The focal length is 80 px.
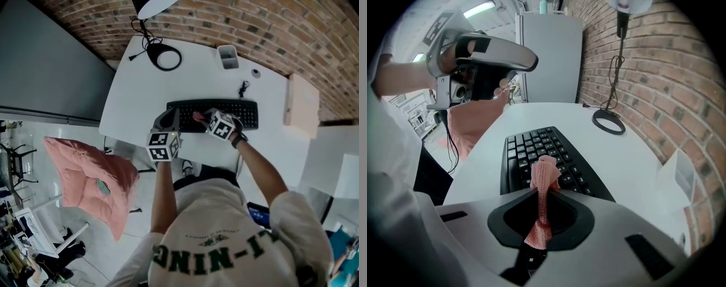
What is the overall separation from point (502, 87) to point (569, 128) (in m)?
0.212

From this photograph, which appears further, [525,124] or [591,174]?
[525,124]

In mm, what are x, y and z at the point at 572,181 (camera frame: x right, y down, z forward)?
(39, 54, 118)

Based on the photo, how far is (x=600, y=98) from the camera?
0.497m

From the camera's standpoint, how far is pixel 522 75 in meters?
0.611

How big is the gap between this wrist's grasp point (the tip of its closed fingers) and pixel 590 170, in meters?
0.086

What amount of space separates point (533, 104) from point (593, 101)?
488 millimetres

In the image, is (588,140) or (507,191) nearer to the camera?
(507,191)

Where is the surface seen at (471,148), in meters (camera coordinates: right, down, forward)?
(-0.523, 0.027, 0.484)

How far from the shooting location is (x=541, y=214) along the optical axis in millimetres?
89

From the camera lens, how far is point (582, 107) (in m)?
0.422

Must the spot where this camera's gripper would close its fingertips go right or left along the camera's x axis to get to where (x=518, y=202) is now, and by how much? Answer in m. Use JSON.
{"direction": "left", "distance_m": 0.018}

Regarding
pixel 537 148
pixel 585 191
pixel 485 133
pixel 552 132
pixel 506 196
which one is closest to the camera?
pixel 506 196

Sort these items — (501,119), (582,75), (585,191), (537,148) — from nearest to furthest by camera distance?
(585,191), (537,148), (501,119), (582,75)

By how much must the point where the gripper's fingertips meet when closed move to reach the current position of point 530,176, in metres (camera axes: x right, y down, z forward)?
(-0.017, -0.003, 0.021)

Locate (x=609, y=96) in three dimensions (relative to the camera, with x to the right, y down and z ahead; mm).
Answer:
(299, -228, 305)

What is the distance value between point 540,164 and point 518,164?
65 mm

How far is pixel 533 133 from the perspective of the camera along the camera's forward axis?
0.689 feet

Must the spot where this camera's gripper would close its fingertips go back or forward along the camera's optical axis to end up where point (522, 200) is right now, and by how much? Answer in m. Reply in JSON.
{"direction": "back", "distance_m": 0.038}

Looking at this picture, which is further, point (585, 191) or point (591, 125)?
point (591, 125)

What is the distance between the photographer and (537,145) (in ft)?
0.584

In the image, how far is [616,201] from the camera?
0.101 m

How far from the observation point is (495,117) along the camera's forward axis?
0.517 meters

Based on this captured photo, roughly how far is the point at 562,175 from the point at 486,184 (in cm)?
14.0

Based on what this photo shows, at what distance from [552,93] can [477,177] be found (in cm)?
84.5

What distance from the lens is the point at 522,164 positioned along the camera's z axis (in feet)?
0.478

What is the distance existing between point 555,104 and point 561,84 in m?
0.404
